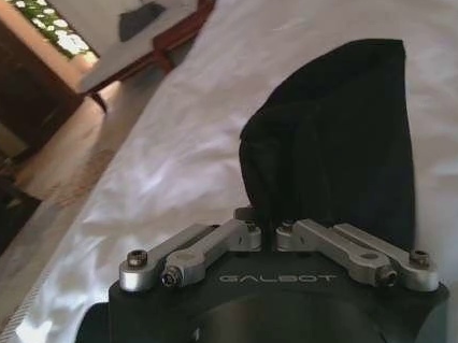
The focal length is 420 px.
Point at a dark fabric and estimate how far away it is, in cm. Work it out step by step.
Location: (133, 20)
Endpoints: (119, 30), (157, 3)
Size in pixels = sqrt((157 - 119)^2 + (30 - 3)^2) = 47 px
True size ≈ 42.1 cm
Depth = focal length * true size / size in pixels = 420 * 42.1 / 47 = 376.2 cm
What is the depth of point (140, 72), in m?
4.297
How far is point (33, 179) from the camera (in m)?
3.798
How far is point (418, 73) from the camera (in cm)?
47.9
